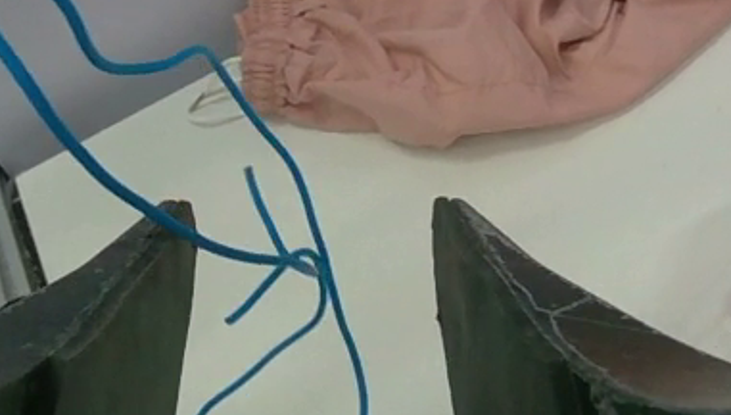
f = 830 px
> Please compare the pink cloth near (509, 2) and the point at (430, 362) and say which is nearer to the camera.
the point at (430, 362)
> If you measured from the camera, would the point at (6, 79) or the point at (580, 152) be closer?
the point at (580, 152)
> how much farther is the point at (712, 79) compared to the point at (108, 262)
approx. 48.3 cm
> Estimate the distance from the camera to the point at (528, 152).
approx. 58.5 cm
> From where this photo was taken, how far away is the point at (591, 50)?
approx. 60.4 cm
